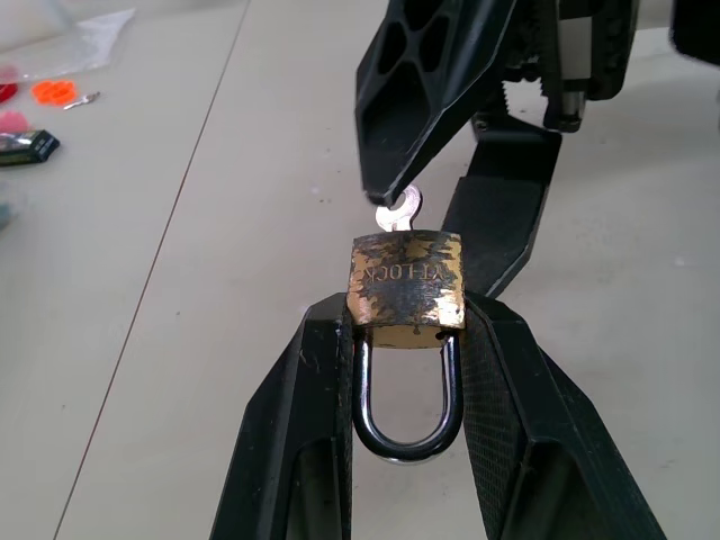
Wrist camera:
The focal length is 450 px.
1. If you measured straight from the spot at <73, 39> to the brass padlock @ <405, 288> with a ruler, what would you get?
612 millimetres
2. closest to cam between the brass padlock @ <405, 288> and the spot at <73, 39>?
the brass padlock @ <405, 288>
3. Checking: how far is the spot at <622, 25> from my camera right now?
105 millimetres
